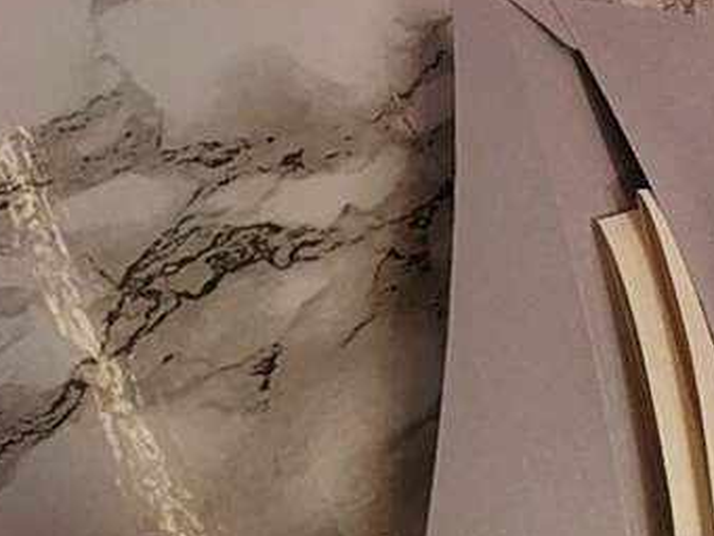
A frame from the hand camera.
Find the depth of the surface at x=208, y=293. 112 millimetres
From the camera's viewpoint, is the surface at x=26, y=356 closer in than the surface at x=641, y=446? yep
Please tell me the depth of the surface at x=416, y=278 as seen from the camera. 128 millimetres
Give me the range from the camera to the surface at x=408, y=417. 121 millimetres
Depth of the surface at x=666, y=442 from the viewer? 135 millimetres
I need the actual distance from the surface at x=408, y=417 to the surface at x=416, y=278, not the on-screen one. 25 millimetres
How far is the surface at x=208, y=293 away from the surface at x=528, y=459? 65 millimetres
